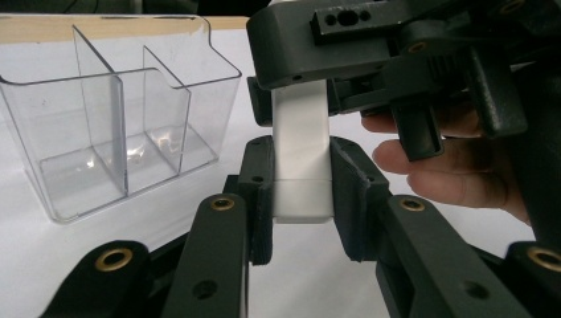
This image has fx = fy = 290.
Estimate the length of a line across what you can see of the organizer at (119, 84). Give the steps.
True span ≈ 13.2 cm
Edges: (14, 135), (214, 50)
Span in the image = √((214 − 14)² + (135 − 50)²) = 217 px
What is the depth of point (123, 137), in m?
0.164
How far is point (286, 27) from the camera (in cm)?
8.5
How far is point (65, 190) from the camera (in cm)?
16.1
